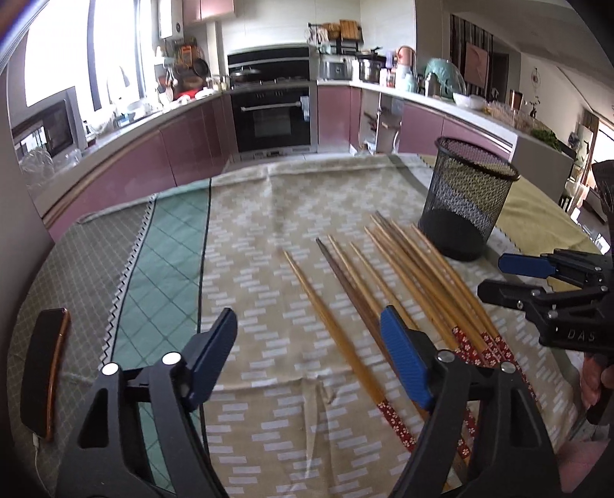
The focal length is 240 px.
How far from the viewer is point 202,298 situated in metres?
0.173

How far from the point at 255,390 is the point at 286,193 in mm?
219

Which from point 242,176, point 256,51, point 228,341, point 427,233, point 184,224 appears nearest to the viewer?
point 228,341

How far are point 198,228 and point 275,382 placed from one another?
185 millimetres

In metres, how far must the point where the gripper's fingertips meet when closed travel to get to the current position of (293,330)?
0.033

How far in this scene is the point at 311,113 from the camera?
203.4 cm

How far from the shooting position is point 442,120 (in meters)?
0.823

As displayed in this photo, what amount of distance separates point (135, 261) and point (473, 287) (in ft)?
1.093

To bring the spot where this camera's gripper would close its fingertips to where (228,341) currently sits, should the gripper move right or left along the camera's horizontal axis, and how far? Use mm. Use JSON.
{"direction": "left", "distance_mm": 34}

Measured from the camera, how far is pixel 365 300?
0.559 ft

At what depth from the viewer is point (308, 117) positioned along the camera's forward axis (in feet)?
6.749

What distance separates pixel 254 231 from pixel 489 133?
33.97 inches

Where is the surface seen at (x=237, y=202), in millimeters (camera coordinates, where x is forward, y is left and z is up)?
(270, 85, 55)

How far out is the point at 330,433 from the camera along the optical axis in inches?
3.98

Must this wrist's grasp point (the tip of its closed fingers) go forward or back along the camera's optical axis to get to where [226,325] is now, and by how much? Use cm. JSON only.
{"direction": "back", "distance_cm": 3.7}

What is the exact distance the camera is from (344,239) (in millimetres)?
222

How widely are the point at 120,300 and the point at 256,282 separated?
0.450 feet

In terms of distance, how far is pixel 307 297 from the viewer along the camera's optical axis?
0.575 feet

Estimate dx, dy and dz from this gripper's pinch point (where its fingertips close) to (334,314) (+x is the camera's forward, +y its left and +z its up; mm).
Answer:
(33, -19, -12)

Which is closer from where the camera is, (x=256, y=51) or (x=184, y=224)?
(x=184, y=224)

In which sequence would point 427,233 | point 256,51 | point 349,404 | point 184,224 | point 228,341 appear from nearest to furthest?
point 228,341
point 349,404
point 427,233
point 184,224
point 256,51

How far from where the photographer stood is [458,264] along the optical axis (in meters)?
0.194

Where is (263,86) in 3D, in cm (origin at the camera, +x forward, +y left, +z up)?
(179.3, 41.6, 150.4)

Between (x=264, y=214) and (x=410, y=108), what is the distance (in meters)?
1.250

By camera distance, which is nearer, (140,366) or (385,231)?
(140,366)

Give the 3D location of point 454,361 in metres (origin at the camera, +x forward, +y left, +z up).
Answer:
(0.062, -0.049, -0.038)

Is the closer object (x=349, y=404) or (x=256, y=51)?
(x=349, y=404)
